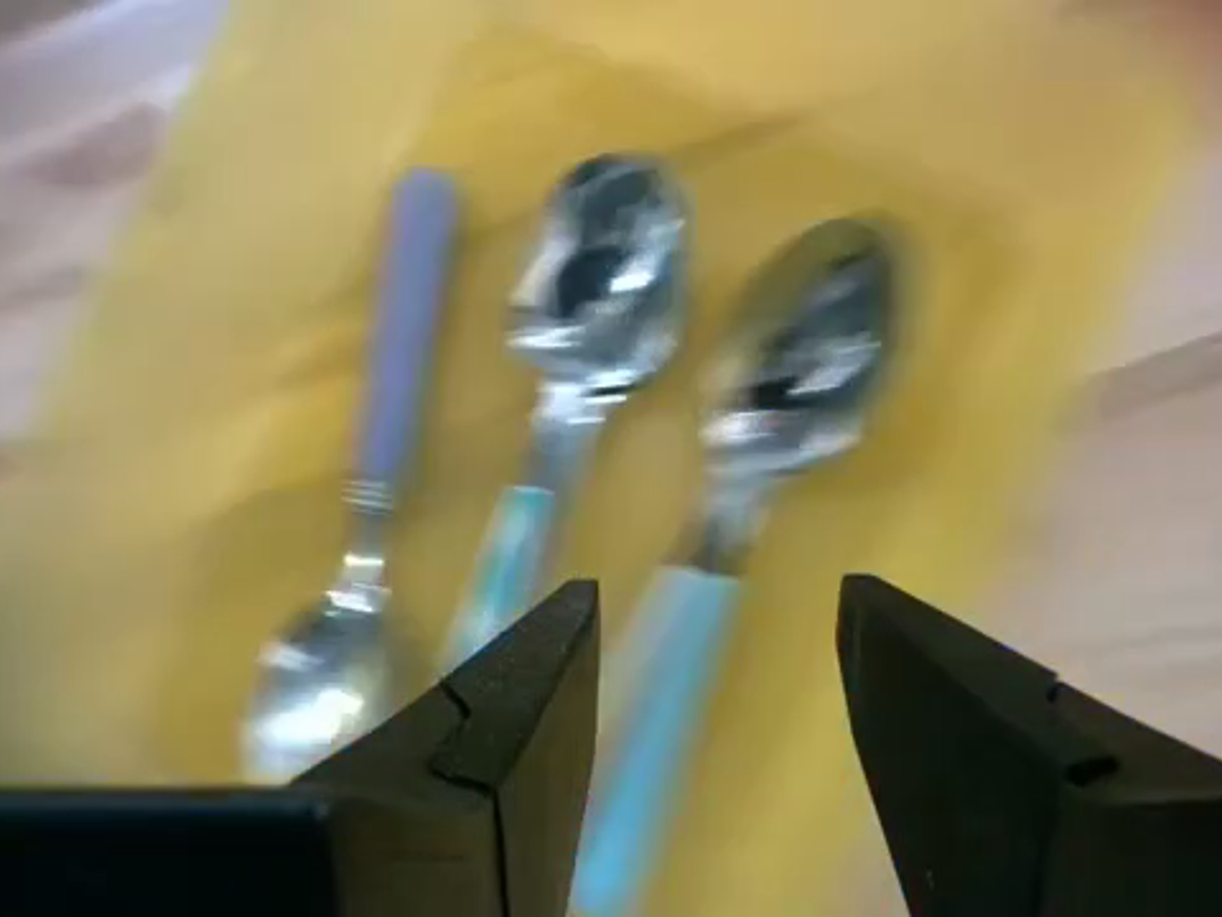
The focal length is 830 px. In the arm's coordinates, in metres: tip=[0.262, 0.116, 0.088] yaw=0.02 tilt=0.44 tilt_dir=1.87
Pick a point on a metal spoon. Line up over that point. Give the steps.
Metal spoon: at (599, 289)
Going straight down, the gripper lands at: (737, 573)
Gap right in the picture ≈ -0.032 m
Gap up in the picture ≈ 0.070 m
Picture right, in the arm's axes = (cos(yaw), sin(yaw)) = (cos(0.02), sin(0.02)) = (1.000, 0.020)
Picture up, in the arm's axes = (-sin(yaw), cos(yaw)) = (-0.020, 1.000)
Move = gap right × picture right + gap up × picture up = -0.032 × (1.000, 0.020) + 0.070 × (-0.020, 1.000) = (-0.033, 0.069) m
Goal = tip + move = (0.262, 0.116) + (-0.033, 0.069) = (0.229, 0.185) m
Length of the move = √((-0.033)² + 0.069²) = 0.076 m
Already lined up (within 0.02 m)? 0.076 ≥ 0.02, so no
